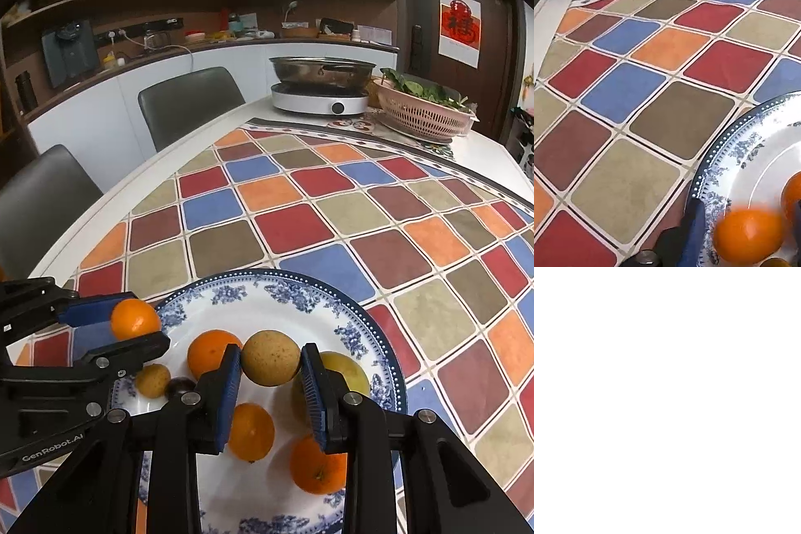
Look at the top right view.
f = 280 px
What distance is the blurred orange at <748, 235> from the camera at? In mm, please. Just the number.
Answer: 99
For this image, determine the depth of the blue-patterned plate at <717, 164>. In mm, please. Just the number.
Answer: 179
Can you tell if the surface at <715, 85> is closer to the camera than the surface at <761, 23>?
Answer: yes
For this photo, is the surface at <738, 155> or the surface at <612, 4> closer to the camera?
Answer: surface at <738, 155>
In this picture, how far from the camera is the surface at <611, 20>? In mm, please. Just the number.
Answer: 371
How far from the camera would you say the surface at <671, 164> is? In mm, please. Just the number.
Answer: 203
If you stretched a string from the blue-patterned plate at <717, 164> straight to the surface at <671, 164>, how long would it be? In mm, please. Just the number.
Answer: 38
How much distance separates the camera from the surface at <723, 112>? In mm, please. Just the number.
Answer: 221
